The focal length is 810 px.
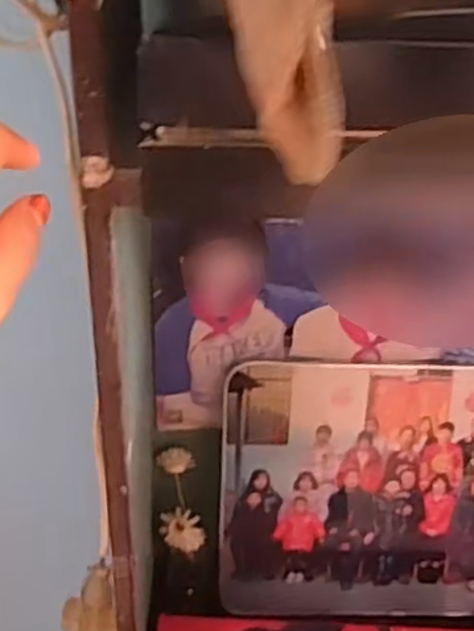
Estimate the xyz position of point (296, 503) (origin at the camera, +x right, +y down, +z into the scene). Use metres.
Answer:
(0.065, 0.205, 0.871)

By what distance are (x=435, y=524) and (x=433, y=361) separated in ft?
0.612

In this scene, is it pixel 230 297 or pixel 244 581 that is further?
pixel 244 581

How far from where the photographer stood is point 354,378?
0.839 meters

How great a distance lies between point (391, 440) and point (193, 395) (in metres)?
0.217

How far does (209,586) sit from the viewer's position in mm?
934

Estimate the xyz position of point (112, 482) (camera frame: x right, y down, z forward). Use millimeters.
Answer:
(-91, 122, 587)

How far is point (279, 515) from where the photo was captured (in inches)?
34.37

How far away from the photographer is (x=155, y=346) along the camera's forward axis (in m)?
0.820

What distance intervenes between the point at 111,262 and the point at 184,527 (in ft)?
1.594

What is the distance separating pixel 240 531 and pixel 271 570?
60 millimetres

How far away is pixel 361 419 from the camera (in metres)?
0.853

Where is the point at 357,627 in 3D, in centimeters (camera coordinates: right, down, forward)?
(12.5, 32.5, 82.1)

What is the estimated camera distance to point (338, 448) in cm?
86.0

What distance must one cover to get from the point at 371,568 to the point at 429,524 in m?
0.082

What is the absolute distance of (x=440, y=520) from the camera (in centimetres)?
88.9

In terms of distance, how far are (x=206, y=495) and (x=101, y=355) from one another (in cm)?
42.2

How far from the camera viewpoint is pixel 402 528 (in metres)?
0.888

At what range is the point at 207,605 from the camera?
933mm
